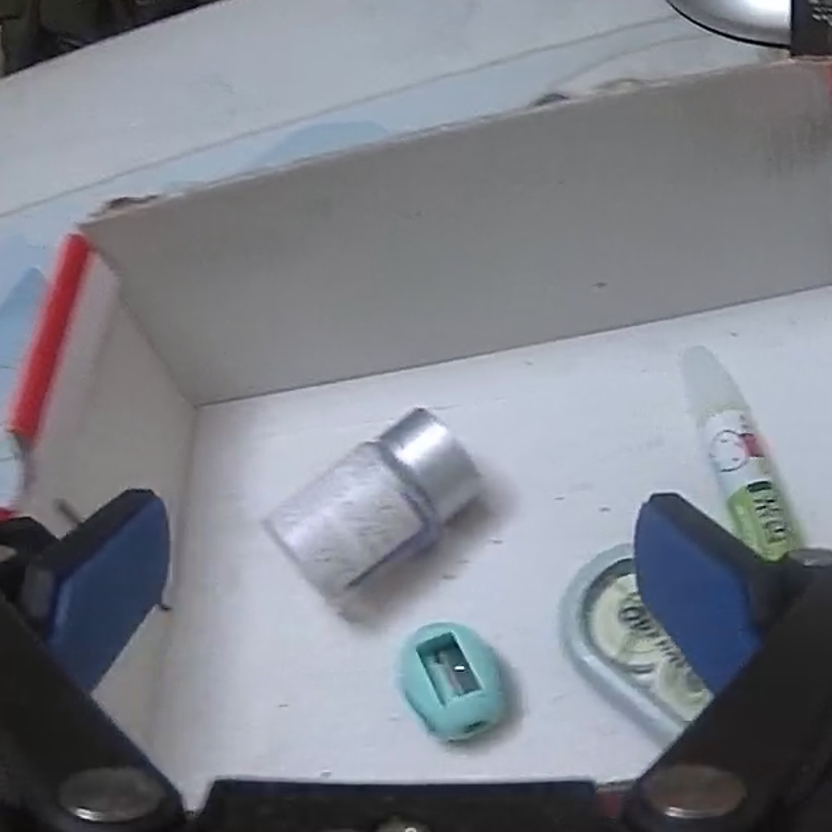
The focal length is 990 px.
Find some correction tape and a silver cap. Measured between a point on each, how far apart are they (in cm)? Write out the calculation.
Correction tape: at (614, 632), depth ≈ 29.1 cm
Silver cap: at (433, 460), depth ≈ 33.0 cm
Gap across the image ≈ 7.4 cm
Depth gap = 33.0 - 29.1 = 3.9 cm
Straight-line distance = sqrt(gap across the image^2 + depth gap^2) = sqrt(7.4^2 + 3.9^2) = 8.4 cm
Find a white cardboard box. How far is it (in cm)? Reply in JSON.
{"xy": [467, 236], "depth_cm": 36.1}
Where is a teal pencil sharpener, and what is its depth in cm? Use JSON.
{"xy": [455, 681], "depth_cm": 29.5}
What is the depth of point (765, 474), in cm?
31.0
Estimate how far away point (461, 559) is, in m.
0.340
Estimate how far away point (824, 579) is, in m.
0.089
